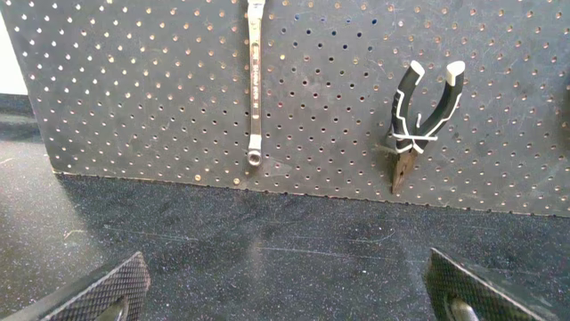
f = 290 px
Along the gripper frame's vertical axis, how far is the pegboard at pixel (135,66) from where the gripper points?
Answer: 1.0 inches up
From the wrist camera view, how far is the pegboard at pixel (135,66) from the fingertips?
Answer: ~12.6 inches
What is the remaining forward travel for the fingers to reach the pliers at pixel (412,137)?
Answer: ~8.5 inches
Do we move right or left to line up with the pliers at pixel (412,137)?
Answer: Right
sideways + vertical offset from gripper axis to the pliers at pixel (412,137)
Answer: 4.9 inches right and 1.5 inches down
